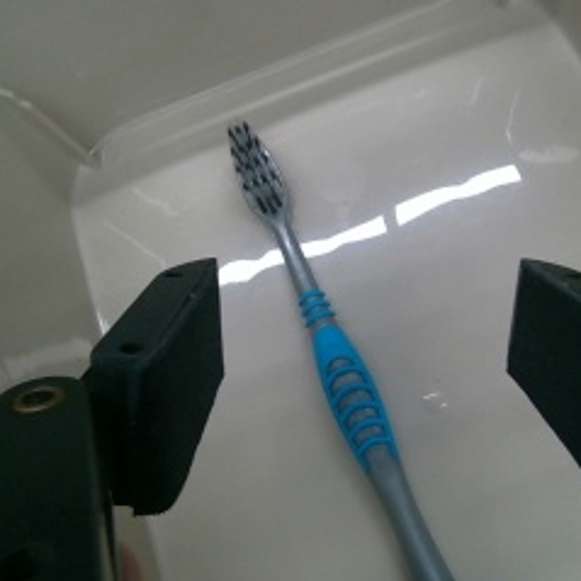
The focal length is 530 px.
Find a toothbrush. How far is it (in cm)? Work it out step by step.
Location: (348, 385)
Edges: (317, 362), (353, 348)
Size in the image = √((353 - 317)² + (362 - 348)²) = 39 px
Actual size ≈ 1.0 cm
Distance = focal length × actual size / size in the image = 530 × 1.0 / 39 = 13.6 cm
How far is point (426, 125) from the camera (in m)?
0.167
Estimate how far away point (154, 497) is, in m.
0.075
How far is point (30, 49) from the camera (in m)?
0.140
